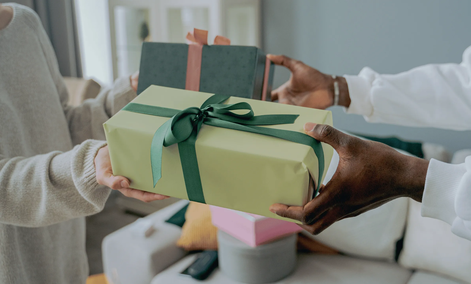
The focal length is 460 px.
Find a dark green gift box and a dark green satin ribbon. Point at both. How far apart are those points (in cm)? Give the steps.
Dark green gift box: at (213, 69), depth ~ 82.5 cm
Dark green satin ribbon: at (218, 118), depth ~ 69.5 cm
Gap in the image plane ~ 9.7 cm
Depth gap = 82.5 - 69.5 = 13.0 cm
Distance = sqrt(gap in the image plane**2 + depth gap**2) = sqrt(9.7**2 + 13.0**2) = 16.2 cm
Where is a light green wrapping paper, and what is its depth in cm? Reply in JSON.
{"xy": [220, 155], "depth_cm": 66.2}
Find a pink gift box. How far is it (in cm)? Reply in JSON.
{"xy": [250, 226], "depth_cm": 111.3}
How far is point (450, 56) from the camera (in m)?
1.411
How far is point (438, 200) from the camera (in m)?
0.707
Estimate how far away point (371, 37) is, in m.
1.561
